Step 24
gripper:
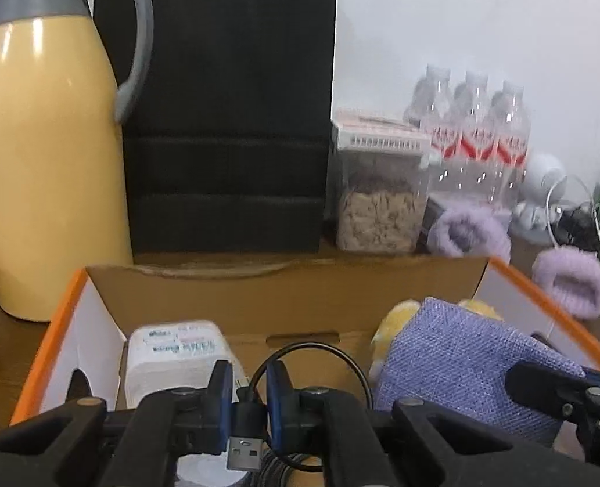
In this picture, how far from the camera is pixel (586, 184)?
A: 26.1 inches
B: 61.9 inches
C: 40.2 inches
A
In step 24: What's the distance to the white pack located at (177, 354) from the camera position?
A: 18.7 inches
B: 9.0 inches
B
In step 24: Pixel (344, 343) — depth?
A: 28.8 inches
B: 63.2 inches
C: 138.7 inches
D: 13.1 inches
D
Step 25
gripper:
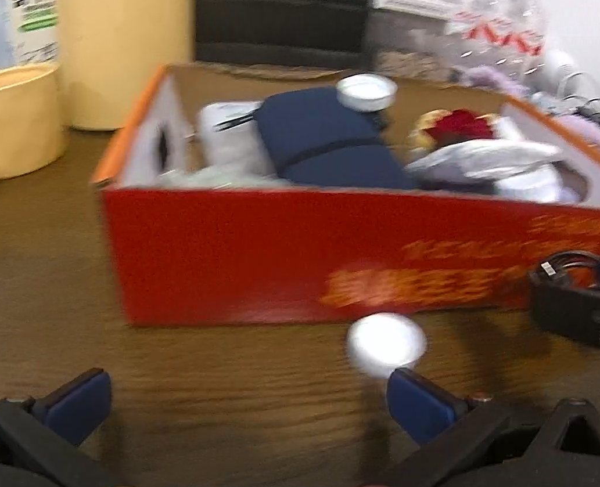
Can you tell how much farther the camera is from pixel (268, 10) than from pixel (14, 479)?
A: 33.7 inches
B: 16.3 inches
B
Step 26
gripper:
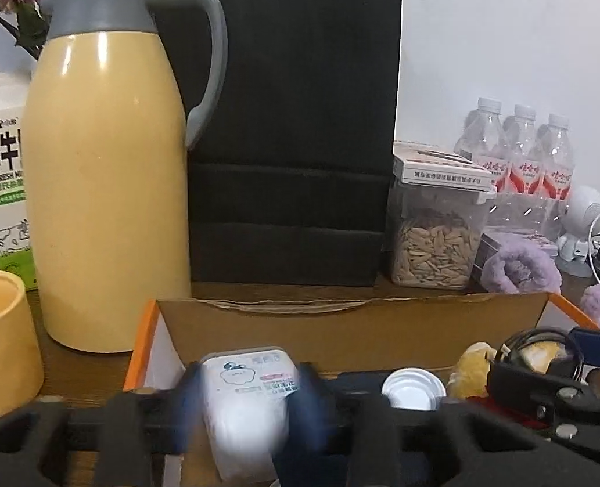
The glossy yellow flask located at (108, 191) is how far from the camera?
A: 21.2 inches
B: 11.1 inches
B
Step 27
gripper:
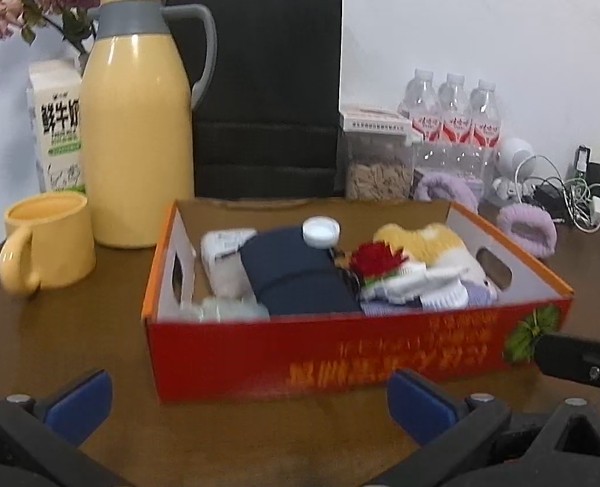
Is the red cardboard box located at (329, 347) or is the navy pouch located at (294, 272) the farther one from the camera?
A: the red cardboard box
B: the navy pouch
B
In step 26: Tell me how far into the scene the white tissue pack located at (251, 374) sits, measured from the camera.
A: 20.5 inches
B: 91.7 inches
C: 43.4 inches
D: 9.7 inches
D
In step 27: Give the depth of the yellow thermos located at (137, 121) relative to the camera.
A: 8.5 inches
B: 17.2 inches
B
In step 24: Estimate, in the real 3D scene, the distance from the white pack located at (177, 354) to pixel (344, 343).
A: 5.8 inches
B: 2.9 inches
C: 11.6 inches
A
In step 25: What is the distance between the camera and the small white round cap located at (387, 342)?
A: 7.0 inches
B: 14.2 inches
A
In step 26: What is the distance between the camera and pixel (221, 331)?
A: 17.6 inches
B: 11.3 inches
B
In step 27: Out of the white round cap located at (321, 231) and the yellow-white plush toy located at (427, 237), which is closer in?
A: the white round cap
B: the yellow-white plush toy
A
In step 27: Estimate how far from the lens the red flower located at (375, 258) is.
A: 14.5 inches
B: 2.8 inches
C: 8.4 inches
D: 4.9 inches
A
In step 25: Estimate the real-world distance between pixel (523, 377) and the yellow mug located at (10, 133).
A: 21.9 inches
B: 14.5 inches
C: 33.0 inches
B
